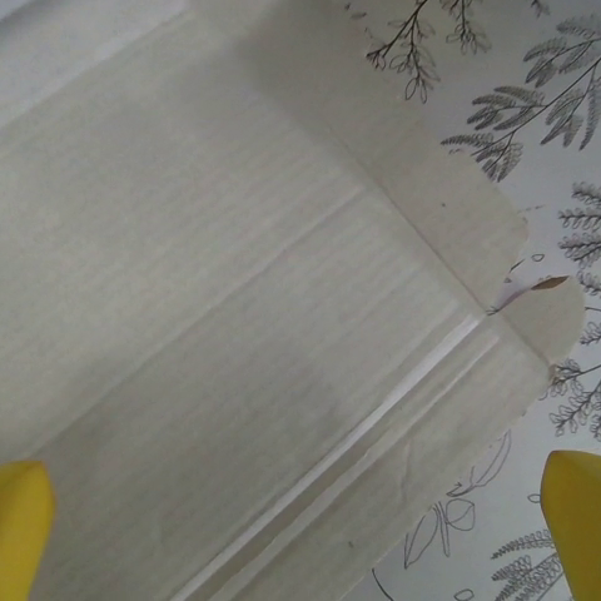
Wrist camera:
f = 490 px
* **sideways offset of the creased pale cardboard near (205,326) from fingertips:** 0.024 m to the left.
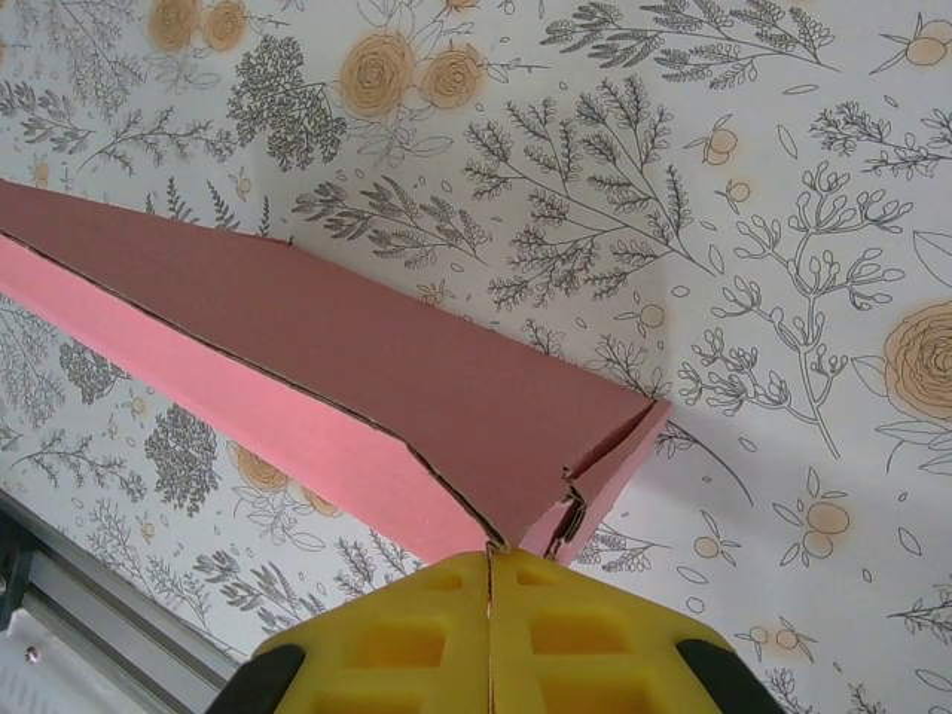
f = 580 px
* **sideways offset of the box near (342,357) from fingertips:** 0.036 m to the left.
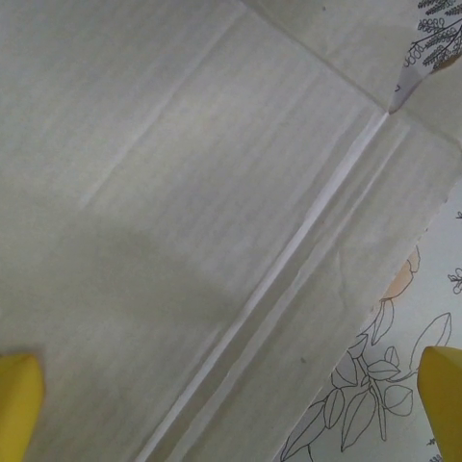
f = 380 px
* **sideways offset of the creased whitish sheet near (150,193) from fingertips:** 0.021 m to the left.
